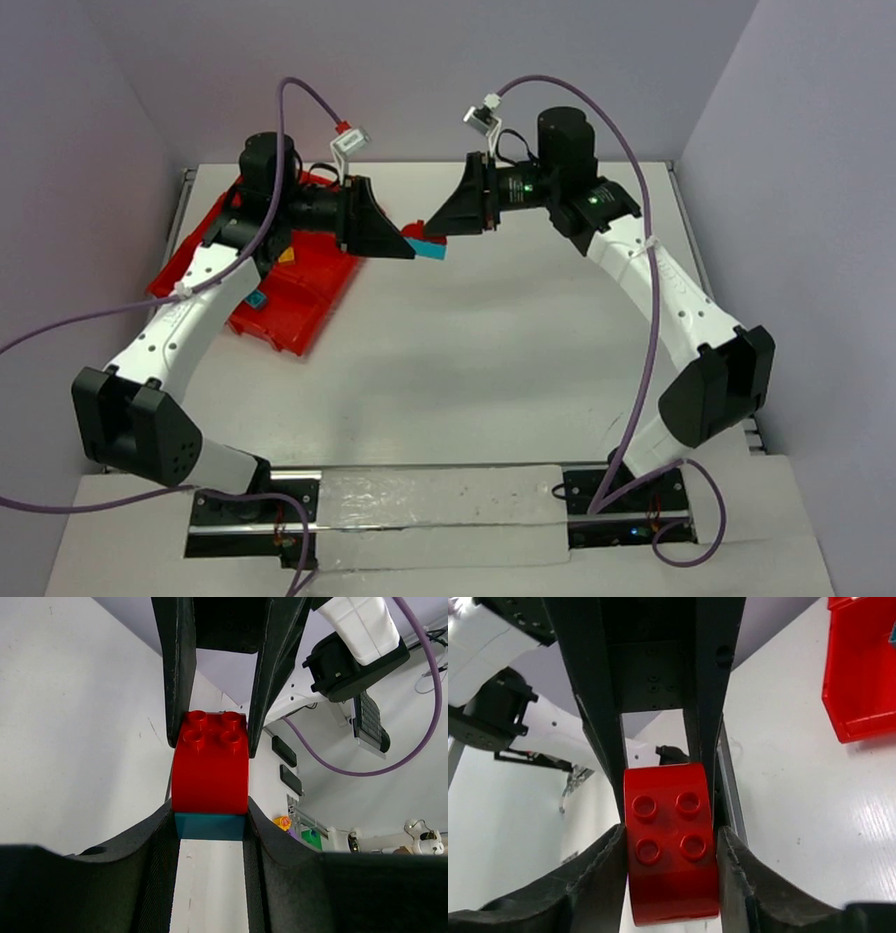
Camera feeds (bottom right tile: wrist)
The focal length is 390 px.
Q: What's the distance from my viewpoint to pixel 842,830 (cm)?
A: It's roughly 46.9cm from the lens.
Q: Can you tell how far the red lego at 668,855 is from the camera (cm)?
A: I'd estimate 13.6cm.
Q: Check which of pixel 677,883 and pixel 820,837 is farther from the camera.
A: Pixel 820,837, by depth.
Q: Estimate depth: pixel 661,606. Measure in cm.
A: Roughly 16.4cm.
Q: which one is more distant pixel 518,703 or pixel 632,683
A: Pixel 518,703 lies farther out.
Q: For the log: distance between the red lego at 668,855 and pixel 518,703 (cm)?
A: Looks like 39.6cm.
